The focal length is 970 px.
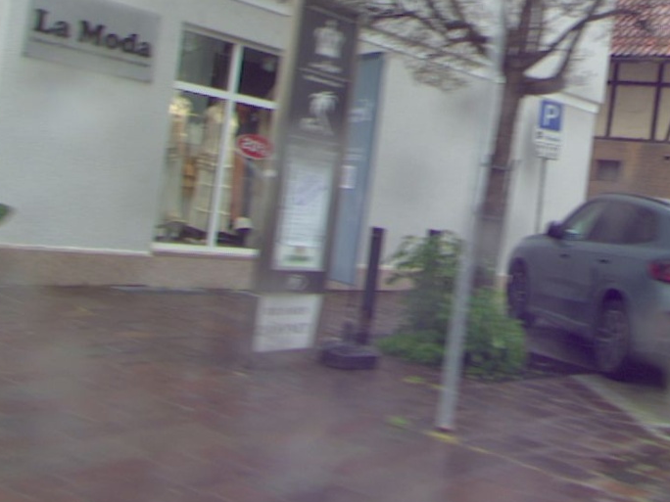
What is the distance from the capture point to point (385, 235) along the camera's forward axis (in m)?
9.92

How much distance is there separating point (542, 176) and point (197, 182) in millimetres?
5495

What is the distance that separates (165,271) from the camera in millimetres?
10011

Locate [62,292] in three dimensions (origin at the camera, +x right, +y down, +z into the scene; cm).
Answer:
(-235, 33, 933)

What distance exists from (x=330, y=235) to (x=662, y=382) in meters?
3.60

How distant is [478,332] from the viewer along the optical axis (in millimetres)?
8055

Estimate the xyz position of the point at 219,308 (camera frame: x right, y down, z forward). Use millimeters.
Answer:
(-1089, 543, 10088)

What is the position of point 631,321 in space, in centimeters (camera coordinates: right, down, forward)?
(254, 60, 807)

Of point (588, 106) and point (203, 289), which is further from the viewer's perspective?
point (588, 106)

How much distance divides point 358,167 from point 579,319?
2949mm

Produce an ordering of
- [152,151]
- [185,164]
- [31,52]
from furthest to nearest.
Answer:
[185,164] > [152,151] > [31,52]

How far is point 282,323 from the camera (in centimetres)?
716

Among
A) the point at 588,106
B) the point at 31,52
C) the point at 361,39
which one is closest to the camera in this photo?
the point at 361,39

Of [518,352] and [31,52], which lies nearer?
[518,352]

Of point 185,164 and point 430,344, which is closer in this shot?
point 430,344

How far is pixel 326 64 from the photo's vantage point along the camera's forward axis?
7.01 m

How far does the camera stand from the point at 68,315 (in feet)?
30.5

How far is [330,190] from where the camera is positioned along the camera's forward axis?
7281 millimetres

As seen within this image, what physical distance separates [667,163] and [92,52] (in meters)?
13.6

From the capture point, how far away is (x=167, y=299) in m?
9.57

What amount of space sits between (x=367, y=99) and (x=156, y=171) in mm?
2913

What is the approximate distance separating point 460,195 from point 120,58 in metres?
5.17

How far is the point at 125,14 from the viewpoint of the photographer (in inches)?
370
